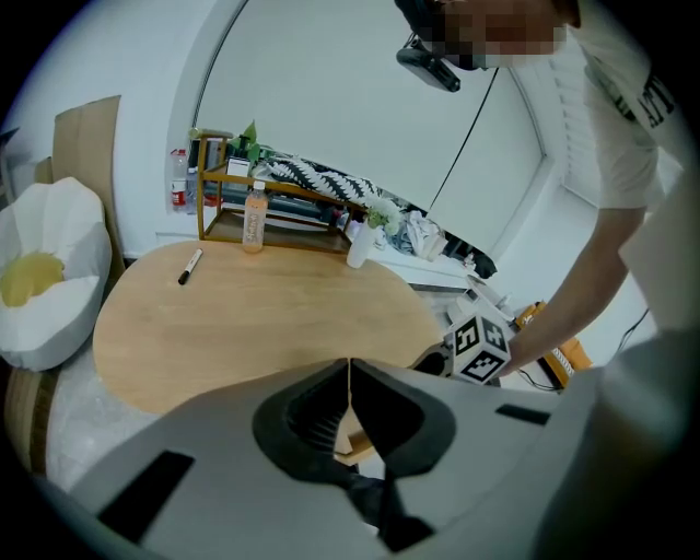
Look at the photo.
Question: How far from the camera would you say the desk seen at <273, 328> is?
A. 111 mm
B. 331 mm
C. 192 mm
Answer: B. 331 mm

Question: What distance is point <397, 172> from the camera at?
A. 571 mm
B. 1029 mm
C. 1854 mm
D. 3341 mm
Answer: B. 1029 mm

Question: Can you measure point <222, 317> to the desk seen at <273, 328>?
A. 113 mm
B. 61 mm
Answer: A. 113 mm

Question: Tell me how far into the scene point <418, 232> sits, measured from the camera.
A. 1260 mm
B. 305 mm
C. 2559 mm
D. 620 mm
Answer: A. 1260 mm

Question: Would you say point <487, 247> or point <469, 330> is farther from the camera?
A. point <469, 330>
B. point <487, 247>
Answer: B. point <487, 247>

